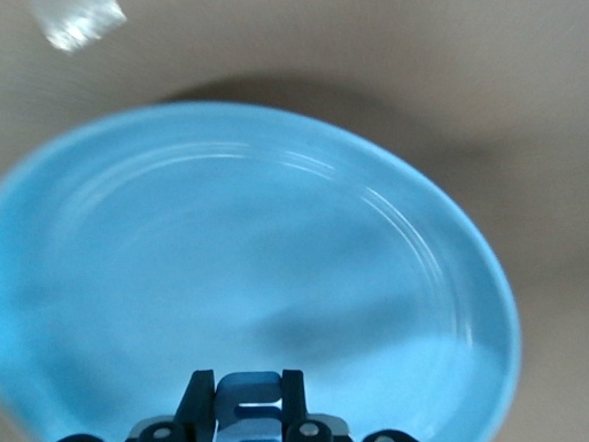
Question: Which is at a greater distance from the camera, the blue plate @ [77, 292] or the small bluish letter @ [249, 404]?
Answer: That's the blue plate.

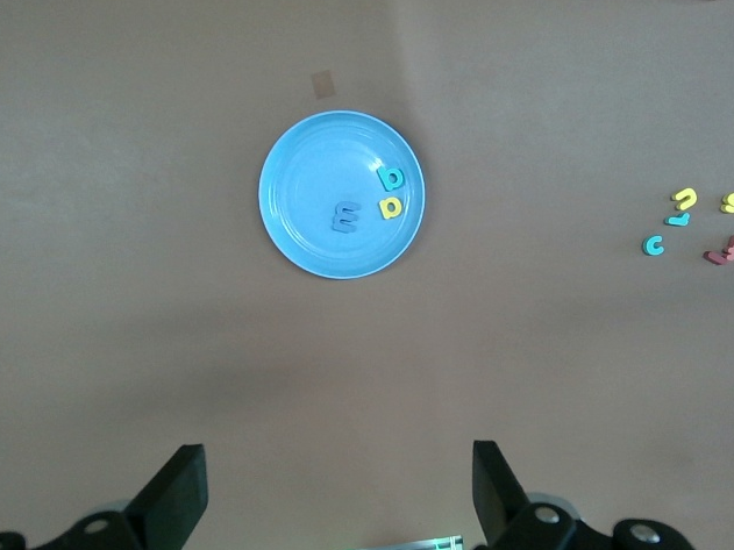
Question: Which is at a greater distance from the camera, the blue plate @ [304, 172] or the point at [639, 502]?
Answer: That's the point at [639, 502].

